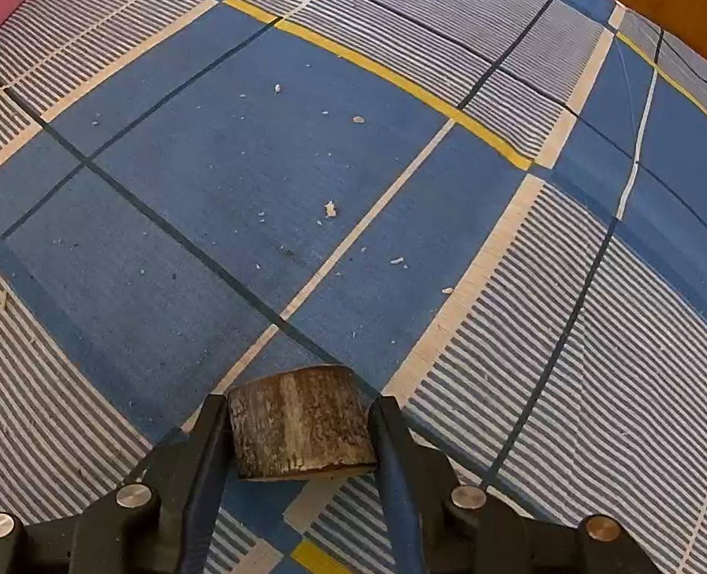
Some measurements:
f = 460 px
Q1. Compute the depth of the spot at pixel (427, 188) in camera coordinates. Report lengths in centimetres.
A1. 16.1 centimetres

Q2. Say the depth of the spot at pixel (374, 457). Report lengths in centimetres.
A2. 10.5 centimetres

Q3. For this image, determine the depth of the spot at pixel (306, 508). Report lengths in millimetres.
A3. 113 millimetres

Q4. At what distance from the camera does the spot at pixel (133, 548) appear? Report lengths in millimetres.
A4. 63 millimetres

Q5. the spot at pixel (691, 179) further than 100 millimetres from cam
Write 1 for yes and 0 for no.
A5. 1

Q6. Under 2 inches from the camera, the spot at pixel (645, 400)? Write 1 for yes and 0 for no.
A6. 0

